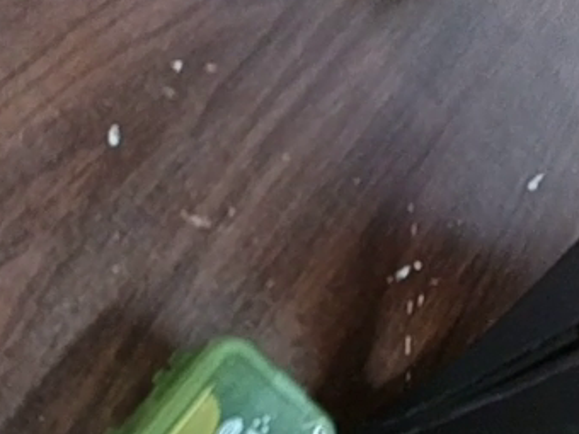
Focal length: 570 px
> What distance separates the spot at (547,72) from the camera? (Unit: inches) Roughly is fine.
Approx. 7 in.
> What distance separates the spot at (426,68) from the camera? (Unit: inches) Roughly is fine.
Approx. 6 in.
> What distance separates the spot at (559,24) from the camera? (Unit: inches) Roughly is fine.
Approx. 8 in.
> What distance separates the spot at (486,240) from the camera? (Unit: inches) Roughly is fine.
Approx. 6 in.
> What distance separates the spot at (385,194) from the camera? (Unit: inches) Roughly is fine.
Approx. 6 in.
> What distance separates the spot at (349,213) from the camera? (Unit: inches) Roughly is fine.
Approx. 5 in.
